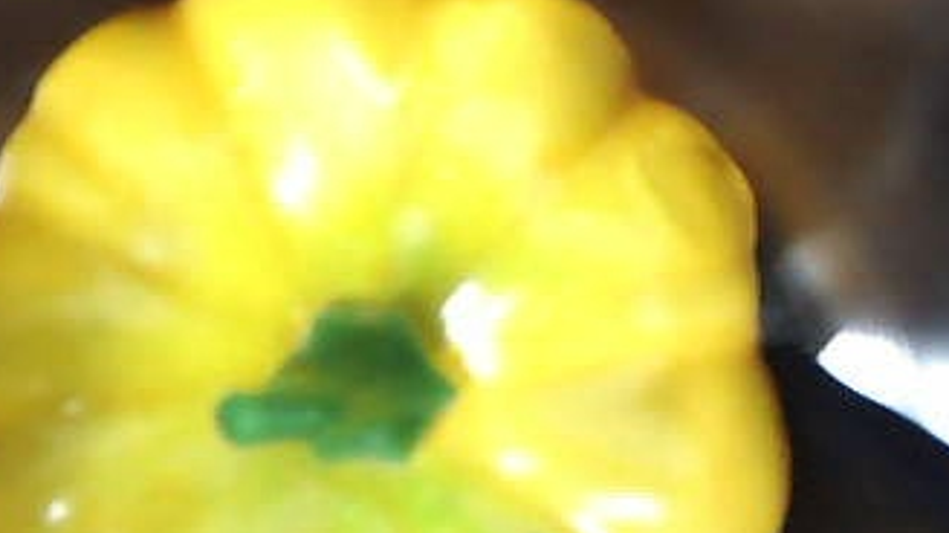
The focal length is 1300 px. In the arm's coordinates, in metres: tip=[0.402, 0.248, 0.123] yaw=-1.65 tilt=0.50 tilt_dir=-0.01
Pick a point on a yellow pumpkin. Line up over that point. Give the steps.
Yellow pumpkin: at (348, 349)
Where the gripper would land: (363, 396)
Offset right in the picture ≈ -0.001 m
Offset up in the picture ≈ 0.007 m
Picture right, in the arm's axes = (cos(yaw), sin(yaw)) = (cos(-1.65), sin(-1.65)) = (-0.079, -0.997)
Picture up, in the arm's axes = (-sin(yaw), cos(yaw)) = (0.997, -0.079)
Move = offset right * picture right + offset up * picture up = -0.001 * (-0.079, -0.997) + 0.007 * (0.997, -0.079) = (0.007, 0.000) m
Goal = tip + move = (0.402, 0.248) + (0.007, 0.000) = (0.409, 0.248) m
Length of the move = sqrt(0.007^2 + 0.000^2) = 0.007 m
Lined up already (within 0.02 m)? 0.007 < 0.02, so yes
